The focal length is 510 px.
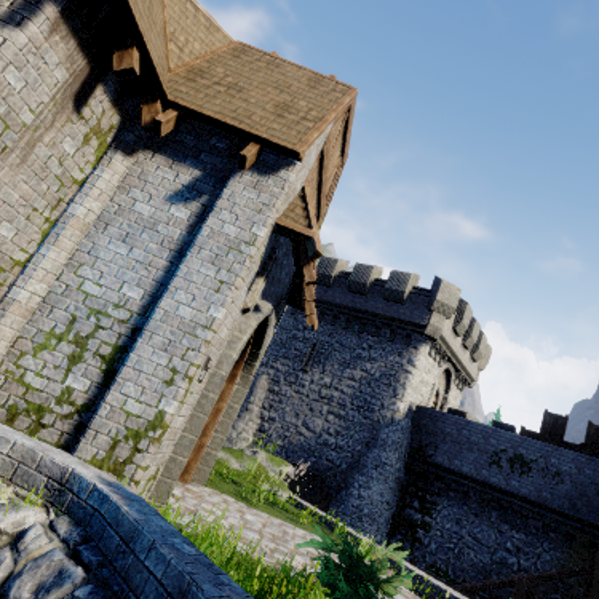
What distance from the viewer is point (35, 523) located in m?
5.79

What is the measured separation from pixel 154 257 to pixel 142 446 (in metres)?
2.87

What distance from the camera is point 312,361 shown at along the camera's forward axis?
1222 inches

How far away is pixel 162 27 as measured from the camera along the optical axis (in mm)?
9502

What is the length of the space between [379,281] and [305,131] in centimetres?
2195

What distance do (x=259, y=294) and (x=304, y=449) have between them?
20837mm

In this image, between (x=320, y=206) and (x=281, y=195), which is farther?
(x=320, y=206)

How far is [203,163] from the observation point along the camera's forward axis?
9176 millimetres

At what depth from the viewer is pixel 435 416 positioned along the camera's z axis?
27583mm

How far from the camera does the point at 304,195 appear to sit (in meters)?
9.70

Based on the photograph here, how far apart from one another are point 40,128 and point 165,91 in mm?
2124

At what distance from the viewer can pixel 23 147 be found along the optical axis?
7278 mm

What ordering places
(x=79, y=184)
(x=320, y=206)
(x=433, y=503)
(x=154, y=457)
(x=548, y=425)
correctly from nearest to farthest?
(x=154, y=457), (x=79, y=184), (x=320, y=206), (x=548, y=425), (x=433, y=503)

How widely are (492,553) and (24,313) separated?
75.1ft

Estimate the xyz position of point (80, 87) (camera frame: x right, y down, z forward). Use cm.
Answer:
(-313, -313, 769)

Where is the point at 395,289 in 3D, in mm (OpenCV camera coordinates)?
(5637, -612, 29140)

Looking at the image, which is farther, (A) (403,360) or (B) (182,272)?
(A) (403,360)

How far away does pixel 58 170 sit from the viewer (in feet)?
26.7

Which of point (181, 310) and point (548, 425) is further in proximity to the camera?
point (548, 425)

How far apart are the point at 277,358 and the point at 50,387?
958 inches

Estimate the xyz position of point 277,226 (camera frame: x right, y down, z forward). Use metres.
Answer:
(-0.34, -1.31, 8.96)

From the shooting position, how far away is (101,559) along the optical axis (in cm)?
515

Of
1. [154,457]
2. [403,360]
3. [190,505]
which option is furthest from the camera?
[403,360]
